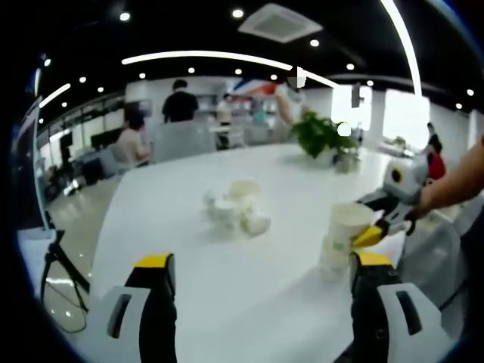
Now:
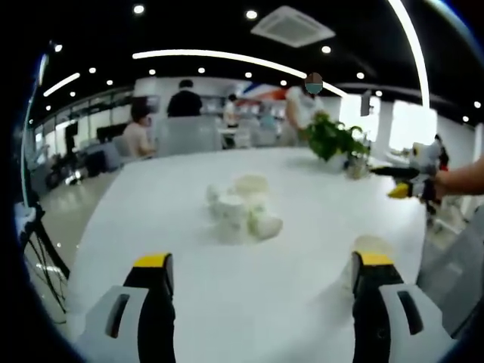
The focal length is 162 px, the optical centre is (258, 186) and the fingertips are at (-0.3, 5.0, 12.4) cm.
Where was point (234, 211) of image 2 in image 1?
[228, 214]
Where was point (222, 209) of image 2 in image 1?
[218, 213]
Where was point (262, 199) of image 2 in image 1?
[253, 200]
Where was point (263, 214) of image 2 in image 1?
[253, 214]
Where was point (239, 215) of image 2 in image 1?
[233, 217]
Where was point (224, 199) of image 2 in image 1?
[219, 204]
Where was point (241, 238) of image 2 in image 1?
[235, 237]
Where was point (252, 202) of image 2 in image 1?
[244, 204]
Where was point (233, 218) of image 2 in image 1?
[227, 219]
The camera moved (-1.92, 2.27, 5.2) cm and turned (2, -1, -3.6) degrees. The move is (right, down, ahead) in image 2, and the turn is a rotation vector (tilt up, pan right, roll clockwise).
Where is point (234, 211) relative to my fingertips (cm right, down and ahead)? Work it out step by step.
Same point in image 1: (228, 214)
Lens distortion: small
Without the rotation = (228, 214) rotated by (-2, 1, 3.6) degrees = (229, 218)
Shift in y = 218 - 211 = 7 px, too small to triangulate
Depth ≈ 28.1 cm
Right of the camera ≈ -4.3 cm
Down from the camera ≈ 4.5 cm
Offset = (right, down, depth) - fingertips = (-4.3, 4.5, 28.1) - (-0.3, 5.0, 12.4) = (-4.0, -0.5, 15.7) cm
Between the fingers? no
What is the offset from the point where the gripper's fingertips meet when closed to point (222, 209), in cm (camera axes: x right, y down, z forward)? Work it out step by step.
Same point in image 1: (218, 213)
Lens distortion: small
Without the rotation = (218, 213) rotated by (-2, 1, 3.6) degrees = (219, 216)
Shift in y = 216 - 209 = 7 px, too small to triangulate
Depth ≈ 28.4 cm
Right of the camera ≈ -6.4 cm
Down from the camera ≈ 4.3 cm
Offset = (right, down, depth) - fingertips = (-6.4, 4.3, 28.4) - (-0.3, 5.0, 12.4) = (-6.1, -0.7, 16.0) cm
Between the fingers? no
